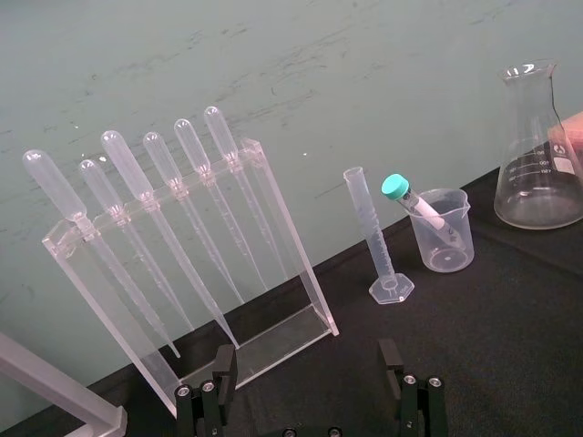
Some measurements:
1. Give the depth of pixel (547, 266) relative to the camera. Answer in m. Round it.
Around 0.28 m
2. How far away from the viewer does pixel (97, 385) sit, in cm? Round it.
Around 39 cm
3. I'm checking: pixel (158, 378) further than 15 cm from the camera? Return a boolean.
True
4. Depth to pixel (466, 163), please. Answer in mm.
Around 747 mm
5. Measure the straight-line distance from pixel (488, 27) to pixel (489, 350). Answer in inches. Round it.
Around 26 in
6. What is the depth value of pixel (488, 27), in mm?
Around 661 mm
